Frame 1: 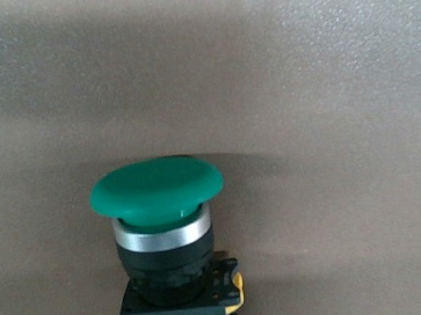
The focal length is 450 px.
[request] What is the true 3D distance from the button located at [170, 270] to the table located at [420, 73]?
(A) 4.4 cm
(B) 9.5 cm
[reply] (B)
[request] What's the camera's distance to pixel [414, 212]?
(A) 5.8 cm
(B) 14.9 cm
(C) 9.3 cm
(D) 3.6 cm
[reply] (B)
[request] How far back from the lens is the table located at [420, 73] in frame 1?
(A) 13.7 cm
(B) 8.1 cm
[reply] (A)
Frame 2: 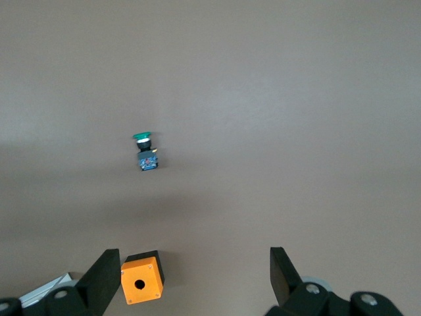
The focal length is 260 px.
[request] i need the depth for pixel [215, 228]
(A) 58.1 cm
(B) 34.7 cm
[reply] (A)
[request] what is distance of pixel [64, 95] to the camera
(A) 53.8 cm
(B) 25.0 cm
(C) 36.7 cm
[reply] (A)
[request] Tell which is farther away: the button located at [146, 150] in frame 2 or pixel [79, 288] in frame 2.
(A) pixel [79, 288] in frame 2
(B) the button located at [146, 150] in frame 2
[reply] (B)
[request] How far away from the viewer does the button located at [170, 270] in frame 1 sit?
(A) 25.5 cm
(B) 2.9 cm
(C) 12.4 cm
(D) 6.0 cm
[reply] (C)
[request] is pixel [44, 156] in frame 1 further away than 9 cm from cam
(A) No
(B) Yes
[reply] (B)
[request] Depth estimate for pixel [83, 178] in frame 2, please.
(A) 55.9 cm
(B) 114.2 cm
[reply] (A)
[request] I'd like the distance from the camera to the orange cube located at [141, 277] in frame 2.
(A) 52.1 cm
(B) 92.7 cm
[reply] (A)
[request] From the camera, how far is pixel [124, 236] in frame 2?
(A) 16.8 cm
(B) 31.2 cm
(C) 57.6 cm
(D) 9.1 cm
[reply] (C)
